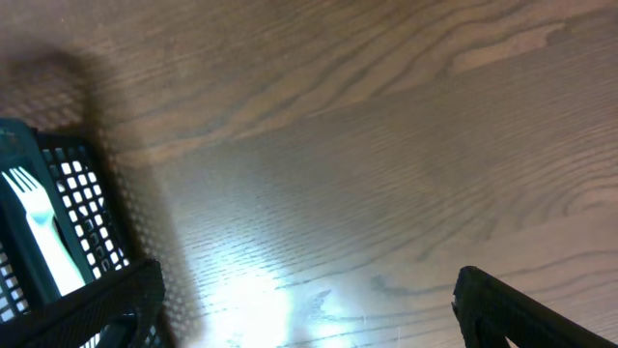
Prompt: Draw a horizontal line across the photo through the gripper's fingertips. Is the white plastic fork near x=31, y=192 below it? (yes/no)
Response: No.

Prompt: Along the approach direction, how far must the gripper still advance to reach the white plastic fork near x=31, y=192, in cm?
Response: 17.7 centimeters or so.

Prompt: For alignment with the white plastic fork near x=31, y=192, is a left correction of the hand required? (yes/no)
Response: yes

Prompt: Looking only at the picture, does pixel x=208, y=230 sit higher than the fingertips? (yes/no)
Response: Yes.

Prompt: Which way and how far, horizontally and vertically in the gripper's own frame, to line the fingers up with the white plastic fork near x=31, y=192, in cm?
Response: Go 25.3 centimeters left and 6.4 centimeters down.

